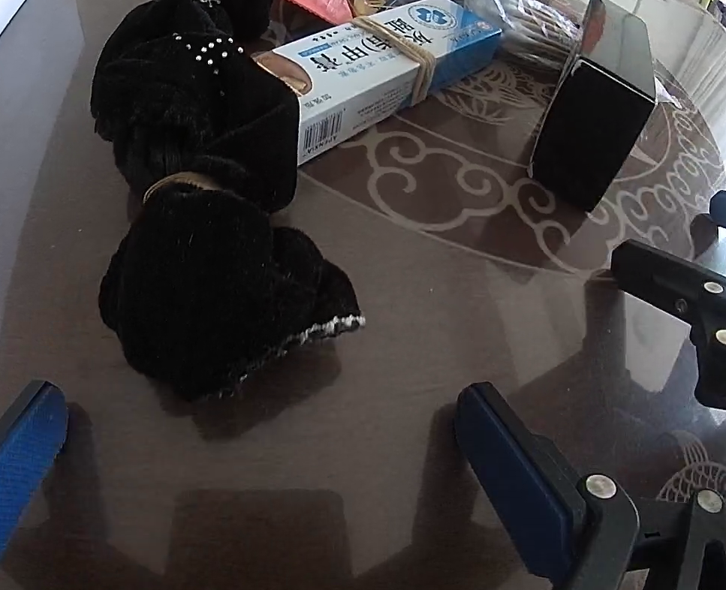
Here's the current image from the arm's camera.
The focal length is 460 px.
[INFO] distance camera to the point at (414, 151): 17.1 centimetres
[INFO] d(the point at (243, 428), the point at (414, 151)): 11.8 centimetres
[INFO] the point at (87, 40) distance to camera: 18.0 centimetres
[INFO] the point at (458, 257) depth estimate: 15.0 centimetres
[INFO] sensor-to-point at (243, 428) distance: 11.1 centimetres
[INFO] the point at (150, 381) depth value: 11.1 centimetres
